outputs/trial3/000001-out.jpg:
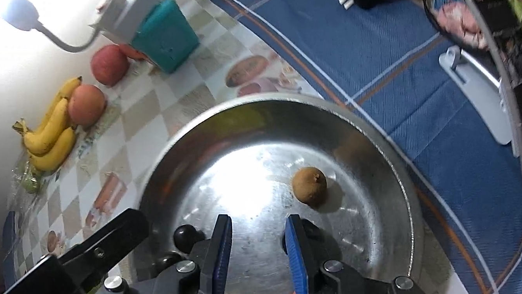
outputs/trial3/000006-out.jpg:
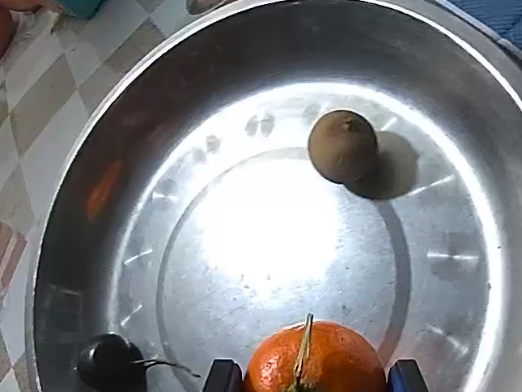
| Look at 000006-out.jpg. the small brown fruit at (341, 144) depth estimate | 17 cm. |
